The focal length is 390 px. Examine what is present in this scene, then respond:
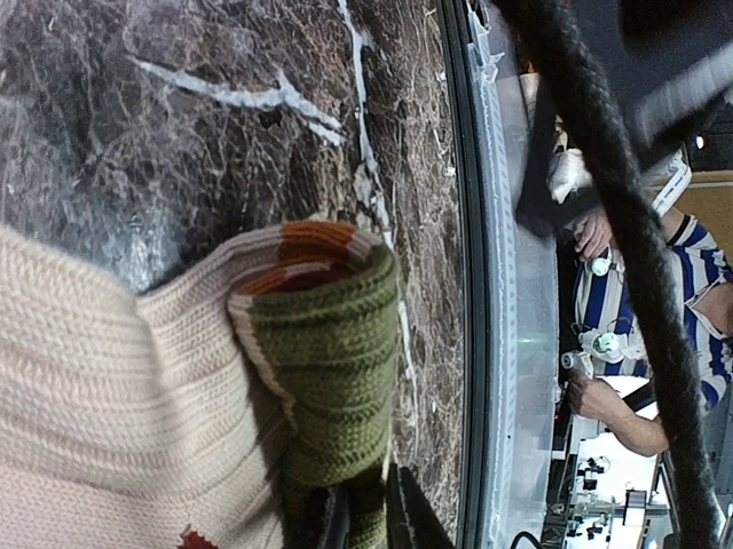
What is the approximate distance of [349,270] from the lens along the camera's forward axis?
7.7cm

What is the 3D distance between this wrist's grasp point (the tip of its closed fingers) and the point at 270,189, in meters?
0.079

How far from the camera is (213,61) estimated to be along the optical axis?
7.9 cm

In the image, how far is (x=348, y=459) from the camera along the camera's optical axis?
7.8 cm

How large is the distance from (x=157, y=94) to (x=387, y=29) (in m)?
0.129

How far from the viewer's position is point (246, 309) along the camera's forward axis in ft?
0.234

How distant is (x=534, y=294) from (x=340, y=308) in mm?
378

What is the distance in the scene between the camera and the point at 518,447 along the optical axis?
0.322 meters

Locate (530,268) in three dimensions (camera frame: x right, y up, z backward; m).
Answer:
(0.181, 0.009, -0.384)

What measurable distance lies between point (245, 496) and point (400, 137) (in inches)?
5.54

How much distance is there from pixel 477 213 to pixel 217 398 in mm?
208

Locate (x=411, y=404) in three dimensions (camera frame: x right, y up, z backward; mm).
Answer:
(22, -52, -152)

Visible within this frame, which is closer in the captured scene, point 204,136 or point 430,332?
point 204,136

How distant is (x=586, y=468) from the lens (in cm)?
251.9

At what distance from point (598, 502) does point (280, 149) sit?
3520mm

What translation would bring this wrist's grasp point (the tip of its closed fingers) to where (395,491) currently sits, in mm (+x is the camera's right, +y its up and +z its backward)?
(6, 8, 16)

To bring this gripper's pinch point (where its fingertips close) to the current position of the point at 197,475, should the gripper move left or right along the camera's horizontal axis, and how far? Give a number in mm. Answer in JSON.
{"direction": "left", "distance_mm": 31}

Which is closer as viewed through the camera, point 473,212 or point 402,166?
point 402,166

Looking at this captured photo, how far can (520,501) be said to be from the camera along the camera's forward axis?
0.353 metres

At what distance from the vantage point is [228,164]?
0.275 ft

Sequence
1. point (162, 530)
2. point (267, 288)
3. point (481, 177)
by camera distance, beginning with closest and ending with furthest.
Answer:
point (162, 530) < point (267, 288) < point (481, 177)

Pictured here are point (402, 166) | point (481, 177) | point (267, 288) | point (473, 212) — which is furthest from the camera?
point (481, 177)

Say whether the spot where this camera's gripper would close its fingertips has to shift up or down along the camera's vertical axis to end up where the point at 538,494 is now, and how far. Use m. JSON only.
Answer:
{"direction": "down", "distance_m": 0.283}

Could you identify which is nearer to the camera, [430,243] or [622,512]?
[430,243]

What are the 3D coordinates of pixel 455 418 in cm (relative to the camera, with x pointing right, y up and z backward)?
(5.2, -7.4, -19.3)

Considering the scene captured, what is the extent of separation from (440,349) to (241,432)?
0.404ft

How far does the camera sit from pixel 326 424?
0.077 meters
